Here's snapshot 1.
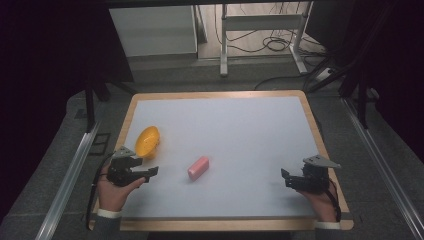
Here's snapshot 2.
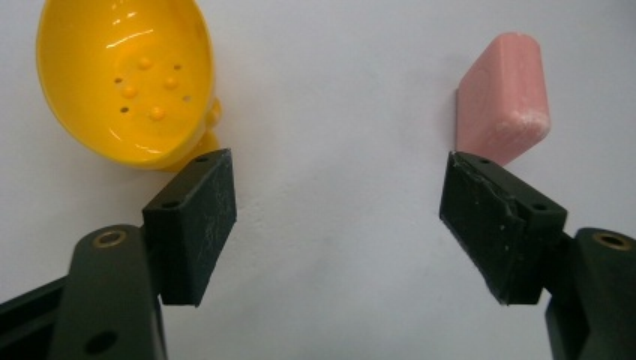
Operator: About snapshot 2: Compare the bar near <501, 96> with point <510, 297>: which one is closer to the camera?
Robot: The nearer one is point <510, 297>.
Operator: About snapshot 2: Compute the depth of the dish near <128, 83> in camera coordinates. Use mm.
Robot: Approximately 177 millimetres.
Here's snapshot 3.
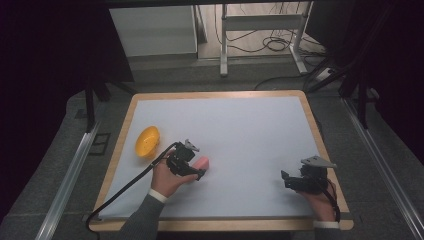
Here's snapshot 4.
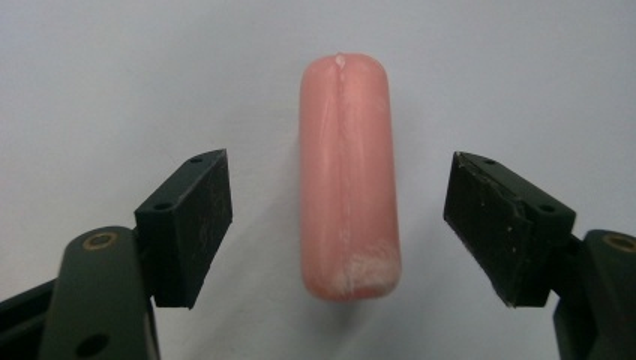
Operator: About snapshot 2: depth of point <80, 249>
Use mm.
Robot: 69 millimetres from the camera.
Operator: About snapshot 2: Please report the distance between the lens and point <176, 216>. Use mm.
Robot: Close to 73 millimetres.
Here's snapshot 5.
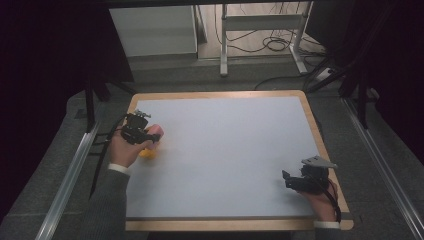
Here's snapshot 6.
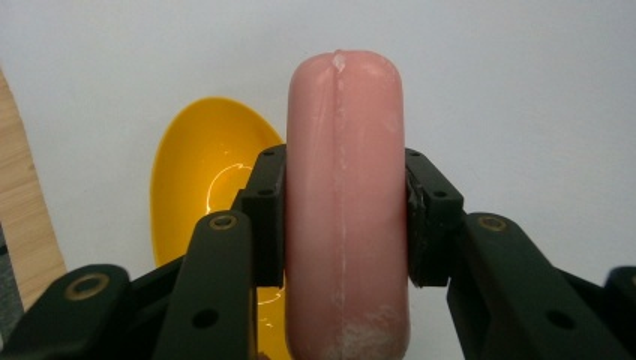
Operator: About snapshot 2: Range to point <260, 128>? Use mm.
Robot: Around 204 millimetres.
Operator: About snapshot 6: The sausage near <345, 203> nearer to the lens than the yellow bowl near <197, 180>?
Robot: yes
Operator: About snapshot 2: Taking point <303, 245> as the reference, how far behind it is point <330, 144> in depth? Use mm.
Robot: Point <330, 144> is farther by 30 millimetres.
